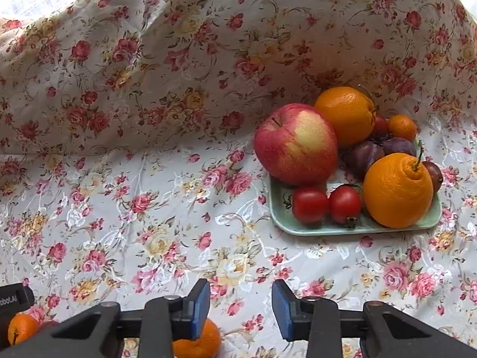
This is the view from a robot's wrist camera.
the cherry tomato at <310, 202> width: 3.2 cm
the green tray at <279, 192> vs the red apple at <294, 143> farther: the green tray
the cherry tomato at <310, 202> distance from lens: 24.3 cm
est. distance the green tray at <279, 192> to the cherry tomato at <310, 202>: 3.8 cm
